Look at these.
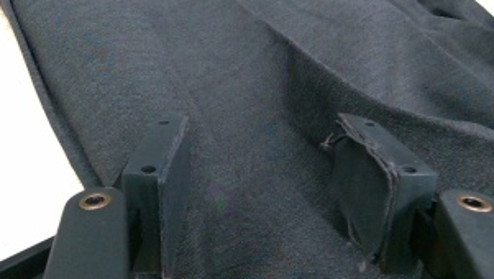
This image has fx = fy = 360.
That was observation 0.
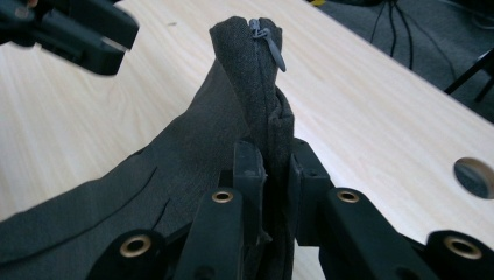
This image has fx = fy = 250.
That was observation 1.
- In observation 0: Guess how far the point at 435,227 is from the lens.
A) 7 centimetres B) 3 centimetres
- A
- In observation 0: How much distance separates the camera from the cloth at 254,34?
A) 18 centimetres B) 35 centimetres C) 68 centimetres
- A
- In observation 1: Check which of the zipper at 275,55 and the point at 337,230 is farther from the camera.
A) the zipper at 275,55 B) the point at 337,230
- A
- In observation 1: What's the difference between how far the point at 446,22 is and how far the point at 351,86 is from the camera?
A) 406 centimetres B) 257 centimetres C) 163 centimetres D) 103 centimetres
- D
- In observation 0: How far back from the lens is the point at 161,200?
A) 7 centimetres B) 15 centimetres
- A
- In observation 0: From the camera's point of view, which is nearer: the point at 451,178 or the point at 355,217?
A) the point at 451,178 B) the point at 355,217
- B
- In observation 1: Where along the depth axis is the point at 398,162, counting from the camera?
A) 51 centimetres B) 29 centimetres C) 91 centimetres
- B
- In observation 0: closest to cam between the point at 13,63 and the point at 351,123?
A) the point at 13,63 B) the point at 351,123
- B
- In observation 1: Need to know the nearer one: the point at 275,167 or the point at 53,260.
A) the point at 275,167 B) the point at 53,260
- A
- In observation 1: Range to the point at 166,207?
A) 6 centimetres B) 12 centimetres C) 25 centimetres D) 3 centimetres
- C
